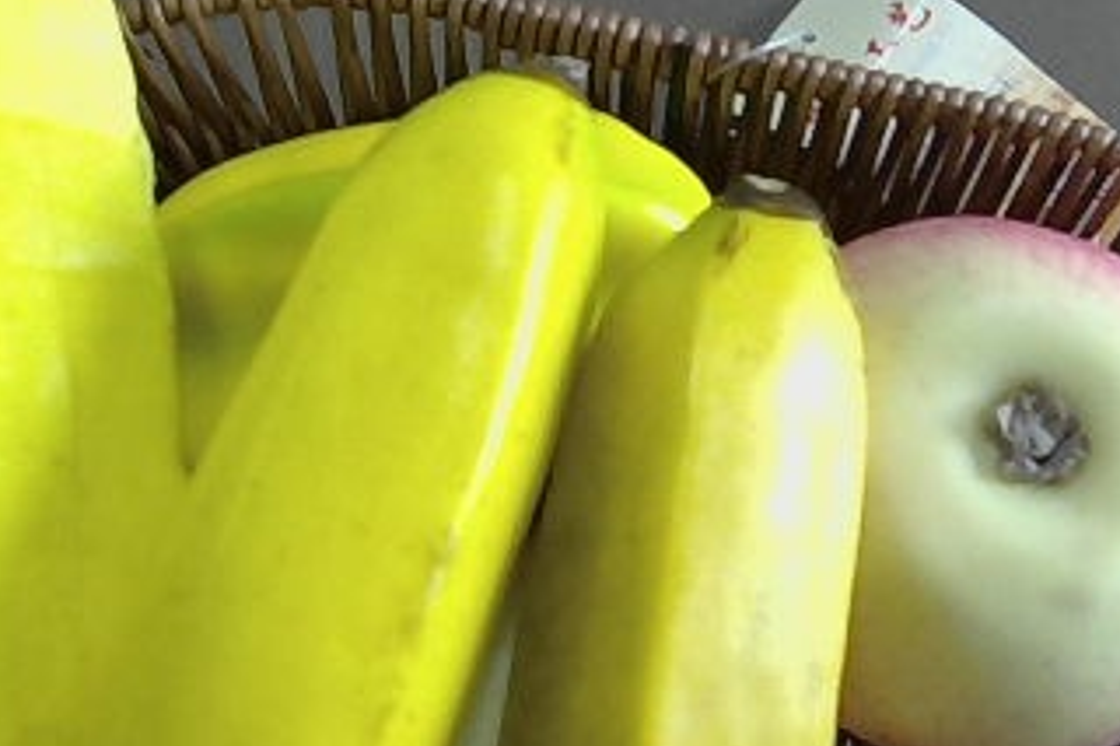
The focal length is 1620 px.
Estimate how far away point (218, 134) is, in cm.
28.6
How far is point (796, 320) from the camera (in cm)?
19.5
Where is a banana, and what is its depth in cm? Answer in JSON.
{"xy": [684, 576], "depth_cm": 18.1}
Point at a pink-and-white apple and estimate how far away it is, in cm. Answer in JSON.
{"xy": [1065, 523], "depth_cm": 21.0}
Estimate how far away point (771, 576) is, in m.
0.182
